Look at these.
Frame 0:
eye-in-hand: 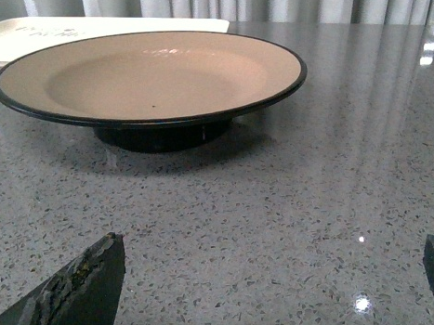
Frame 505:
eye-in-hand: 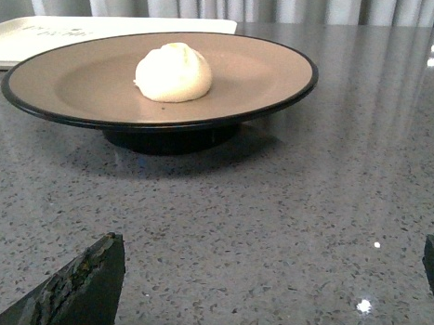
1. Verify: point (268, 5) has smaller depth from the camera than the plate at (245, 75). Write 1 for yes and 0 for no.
0
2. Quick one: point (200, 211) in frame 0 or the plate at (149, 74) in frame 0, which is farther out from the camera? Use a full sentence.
As for the plate at (149, 74) in frame 0 and point (200, 211) in frame 0, the farther away is the plate at (149, 74) in frame 0.
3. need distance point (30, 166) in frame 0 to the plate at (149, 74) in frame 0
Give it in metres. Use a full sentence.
The real-world distance between point (30, 166) in frame 0 and the plate at (149, 74) in frame 0 is approximately 0.140 meters.
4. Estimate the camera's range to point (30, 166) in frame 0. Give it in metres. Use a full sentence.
The z-distance from the camera to point (30, 166) in frame 0 is 0.249 meters.
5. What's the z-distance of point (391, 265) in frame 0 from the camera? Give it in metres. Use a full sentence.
From where the picture was taken, point (391, 265) in frame 0 is about 0.164 meters away.
